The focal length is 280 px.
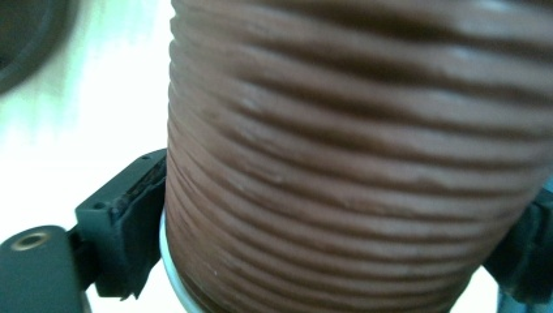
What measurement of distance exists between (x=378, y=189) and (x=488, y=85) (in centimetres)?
2.0

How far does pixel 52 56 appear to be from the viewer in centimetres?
12.7

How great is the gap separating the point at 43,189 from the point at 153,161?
81 mm

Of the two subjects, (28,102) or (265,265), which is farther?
(28,102)

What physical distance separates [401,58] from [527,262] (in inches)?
2.29

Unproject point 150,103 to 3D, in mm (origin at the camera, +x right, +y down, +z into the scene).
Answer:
(-59, -25, 133)

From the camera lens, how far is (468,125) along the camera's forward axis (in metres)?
0.040

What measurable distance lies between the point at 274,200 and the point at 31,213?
13.4 centimetres

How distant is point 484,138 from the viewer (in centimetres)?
4.1

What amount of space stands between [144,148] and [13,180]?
2.21 inches

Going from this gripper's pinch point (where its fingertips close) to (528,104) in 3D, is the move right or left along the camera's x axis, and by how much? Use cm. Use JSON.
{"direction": "right", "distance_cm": 2.7}

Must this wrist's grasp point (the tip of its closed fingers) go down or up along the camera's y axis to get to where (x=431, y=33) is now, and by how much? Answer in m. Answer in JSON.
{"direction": "up", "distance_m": 0.017}

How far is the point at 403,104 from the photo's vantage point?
3.8 cm

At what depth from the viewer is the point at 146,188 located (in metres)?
0.073

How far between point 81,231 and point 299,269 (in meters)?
0.049

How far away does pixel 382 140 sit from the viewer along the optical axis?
0.130ft

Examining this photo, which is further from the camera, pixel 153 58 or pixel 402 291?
pixel 153 58

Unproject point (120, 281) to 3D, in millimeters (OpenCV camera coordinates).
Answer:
(-37, 29, 66)

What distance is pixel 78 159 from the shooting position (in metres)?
0.127

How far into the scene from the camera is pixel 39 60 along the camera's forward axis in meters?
0.124

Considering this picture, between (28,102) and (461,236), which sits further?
(28,102)

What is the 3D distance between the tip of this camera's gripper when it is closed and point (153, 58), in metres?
0.087

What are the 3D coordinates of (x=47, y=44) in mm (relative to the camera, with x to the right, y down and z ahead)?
(-100, -49, 123)

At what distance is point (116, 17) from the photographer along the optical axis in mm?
132

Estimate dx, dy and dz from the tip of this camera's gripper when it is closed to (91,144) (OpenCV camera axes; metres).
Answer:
(-0.094, -0.008, 0.017)
